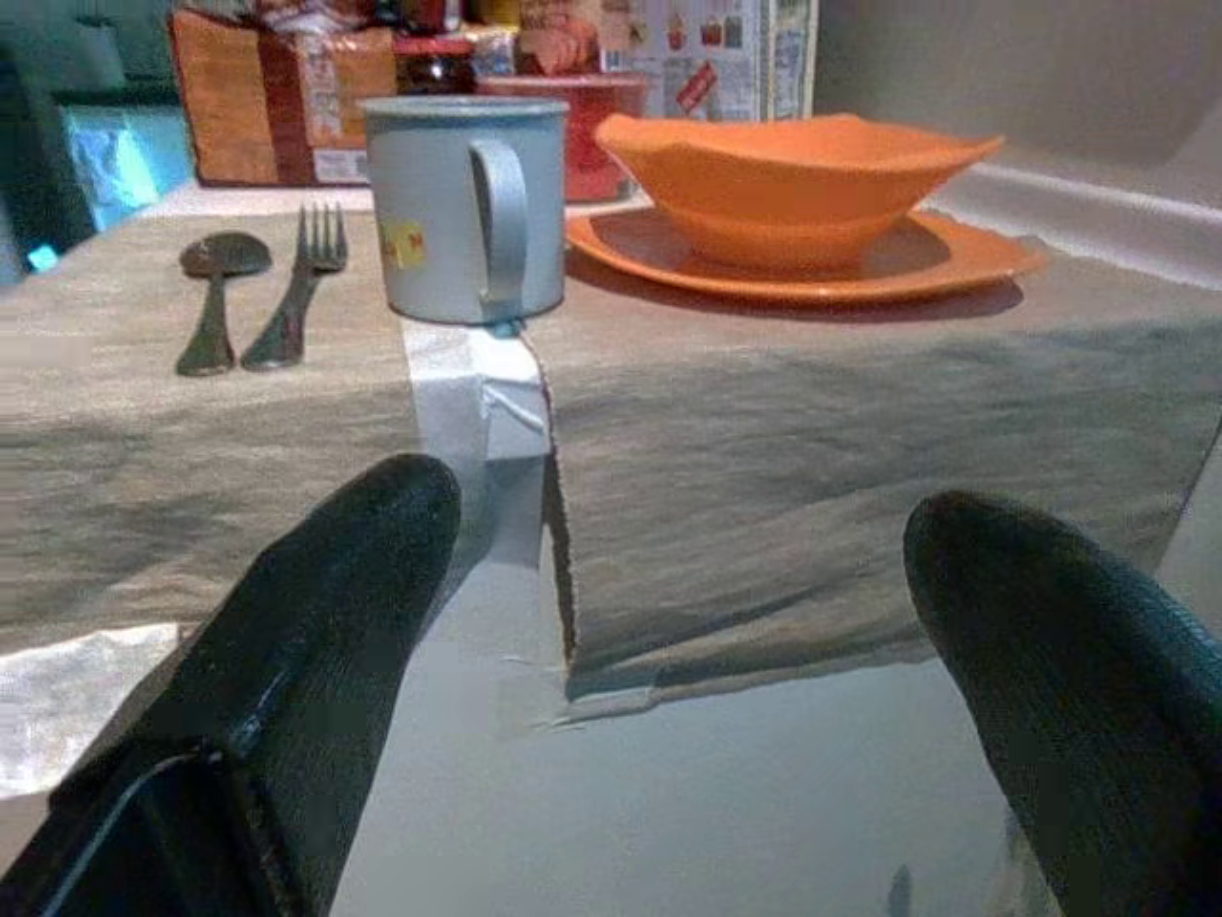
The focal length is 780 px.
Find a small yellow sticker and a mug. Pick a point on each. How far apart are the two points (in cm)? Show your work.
Small yellow sticker: at (401, 237), depth ≈ 30.4 cm
Mug: at (464, 167), depth ≈ 28.1 cm
Difference in the image plane ≈ 3.5 cm
Depth difference = 30.4 - 28.1 = 2.3 cm
Total distance = sqrt(difference in the image plane^2 + depth difference^2) = sqrt(3.5^2 + 2.3^2) = 4.2 cm
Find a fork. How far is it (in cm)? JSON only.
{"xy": [277, 348], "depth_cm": 28.6}
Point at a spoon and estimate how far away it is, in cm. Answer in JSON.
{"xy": [222, 256], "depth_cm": 38.3}
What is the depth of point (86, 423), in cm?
24.4
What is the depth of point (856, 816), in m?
0.50
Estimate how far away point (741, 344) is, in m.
0.30
